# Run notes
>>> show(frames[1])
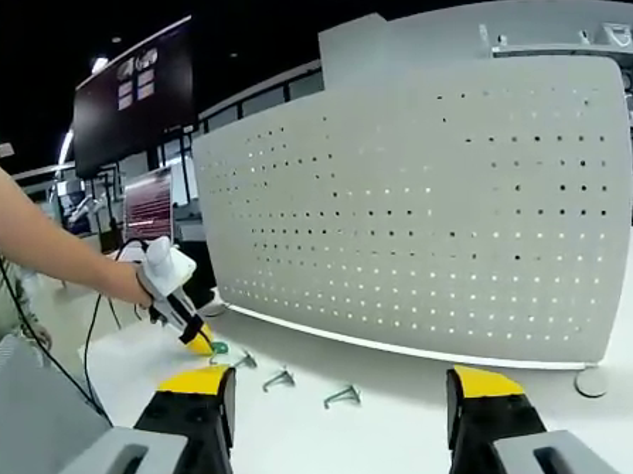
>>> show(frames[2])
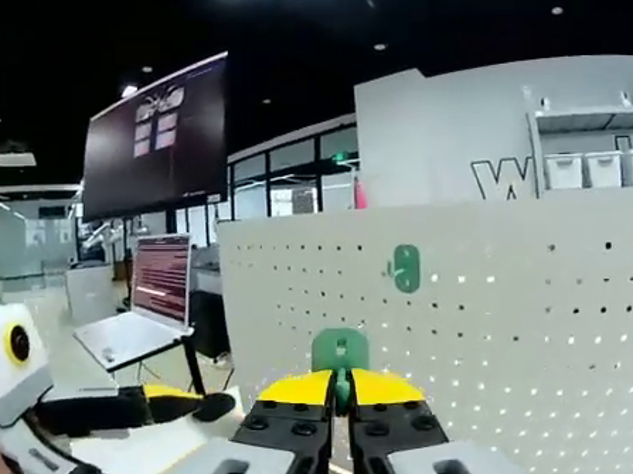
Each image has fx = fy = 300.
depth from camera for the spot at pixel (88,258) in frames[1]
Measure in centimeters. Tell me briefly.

33 centimeters, roughly.

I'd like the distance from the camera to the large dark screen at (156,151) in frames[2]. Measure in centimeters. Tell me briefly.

Maybe 64 centimeters.

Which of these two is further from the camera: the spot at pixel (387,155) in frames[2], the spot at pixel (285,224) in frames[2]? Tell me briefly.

The spot at pixel (387,155) in frames[2] is the more distant one.

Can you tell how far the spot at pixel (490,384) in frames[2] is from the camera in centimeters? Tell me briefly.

I'd say 21 centimeters.

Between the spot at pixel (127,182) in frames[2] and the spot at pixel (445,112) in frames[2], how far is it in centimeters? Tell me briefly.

I'd say 270 centimeters.

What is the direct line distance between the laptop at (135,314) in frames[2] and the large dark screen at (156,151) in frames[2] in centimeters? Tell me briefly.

About 51 centimeters.

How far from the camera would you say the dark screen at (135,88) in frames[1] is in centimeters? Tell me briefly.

Maybe 69 centimeters.

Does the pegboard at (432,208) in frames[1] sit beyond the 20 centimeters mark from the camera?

yes

